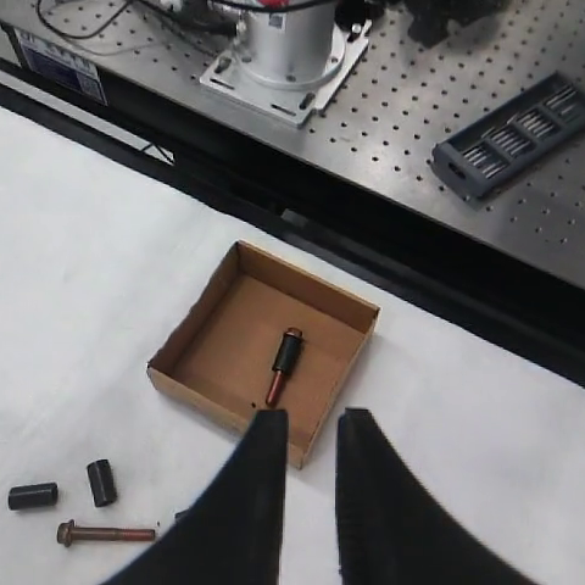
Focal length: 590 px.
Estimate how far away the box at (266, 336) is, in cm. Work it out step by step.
Physical size: about 15.2 cm
Opposite edges: (221, 426), (301, 269)
Apparent size = sqrt((301 - 221)^2 + (426 - 269)^2) = 176 px
Depth = focal length * physical size / apparent size = 590 * 15.2 / 176 = 51.0 cm
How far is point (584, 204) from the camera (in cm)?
57.6
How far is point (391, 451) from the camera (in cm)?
9.5
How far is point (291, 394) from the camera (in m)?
0.531
